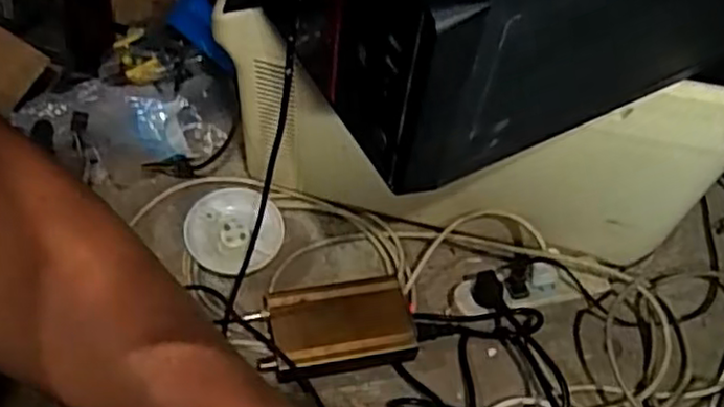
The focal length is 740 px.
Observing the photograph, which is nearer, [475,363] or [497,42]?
[497,42]

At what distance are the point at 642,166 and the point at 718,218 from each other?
29.4 cm

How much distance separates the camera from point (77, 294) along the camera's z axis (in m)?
0.249

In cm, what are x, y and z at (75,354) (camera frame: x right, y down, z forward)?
(-9.6, 5.0, 24.3)

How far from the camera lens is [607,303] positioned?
0.813 meters

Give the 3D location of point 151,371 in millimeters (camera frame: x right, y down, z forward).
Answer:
(-67, 53, 231)

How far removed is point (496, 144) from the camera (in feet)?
1.695

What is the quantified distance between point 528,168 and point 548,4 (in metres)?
0.331

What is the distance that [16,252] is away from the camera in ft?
0.815

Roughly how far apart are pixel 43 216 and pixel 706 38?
481 millimetres

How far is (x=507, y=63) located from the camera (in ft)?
1.415

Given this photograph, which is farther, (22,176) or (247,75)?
(247,75)

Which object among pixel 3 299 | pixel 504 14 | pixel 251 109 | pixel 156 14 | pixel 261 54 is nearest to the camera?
pixel 3 299

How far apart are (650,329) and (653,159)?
231mm

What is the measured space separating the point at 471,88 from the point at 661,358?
0.501m

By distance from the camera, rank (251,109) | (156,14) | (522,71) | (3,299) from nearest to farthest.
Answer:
(3,299), (522,71), (251,109), (156,14)

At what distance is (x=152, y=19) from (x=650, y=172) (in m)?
0.625

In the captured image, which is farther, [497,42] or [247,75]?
[247,75]

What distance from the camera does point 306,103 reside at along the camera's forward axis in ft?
2.333

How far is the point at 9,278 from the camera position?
0.249 metres

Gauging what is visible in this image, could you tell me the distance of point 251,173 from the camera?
2.885ft

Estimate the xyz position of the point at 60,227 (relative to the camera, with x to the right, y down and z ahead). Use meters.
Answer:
(-0.108, 0.009, 0.260)

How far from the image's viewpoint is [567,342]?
80.5cm
